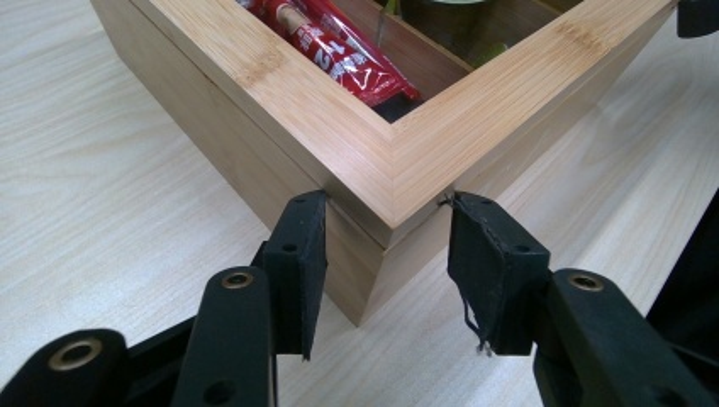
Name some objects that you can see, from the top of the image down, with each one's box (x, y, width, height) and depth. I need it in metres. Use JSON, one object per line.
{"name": "wooden box", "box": [92, 0, 581, 324], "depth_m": 0.105}
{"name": "red snack packet", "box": [266, 0, 139, 107], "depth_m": 0.130}
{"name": "green object", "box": [470, 42, 39, 28], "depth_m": 0.184}

